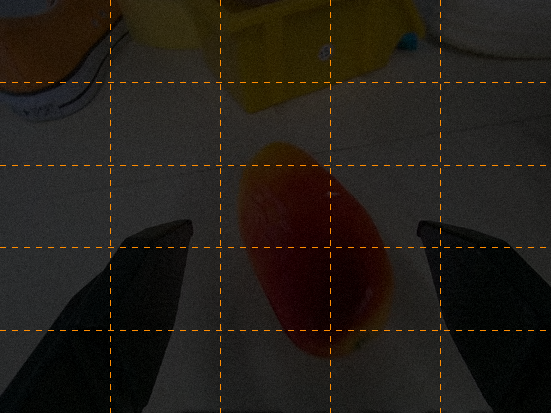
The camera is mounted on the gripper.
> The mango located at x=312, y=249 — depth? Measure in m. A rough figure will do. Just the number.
0.13
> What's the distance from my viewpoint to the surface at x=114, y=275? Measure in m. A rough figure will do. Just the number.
0.07
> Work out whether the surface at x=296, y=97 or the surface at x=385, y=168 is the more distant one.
surface at x=296, y=97
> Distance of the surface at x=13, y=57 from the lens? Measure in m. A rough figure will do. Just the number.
0.25
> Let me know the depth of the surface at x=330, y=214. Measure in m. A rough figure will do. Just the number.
0.14
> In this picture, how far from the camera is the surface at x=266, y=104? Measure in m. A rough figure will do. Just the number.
0.27
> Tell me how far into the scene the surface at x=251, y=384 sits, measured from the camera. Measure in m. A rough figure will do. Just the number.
0.14
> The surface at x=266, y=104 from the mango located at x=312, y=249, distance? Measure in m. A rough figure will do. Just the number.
0.17
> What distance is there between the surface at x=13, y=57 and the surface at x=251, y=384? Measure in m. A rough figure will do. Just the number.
0.28
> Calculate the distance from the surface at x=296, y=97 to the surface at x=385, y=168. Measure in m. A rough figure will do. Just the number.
0.10
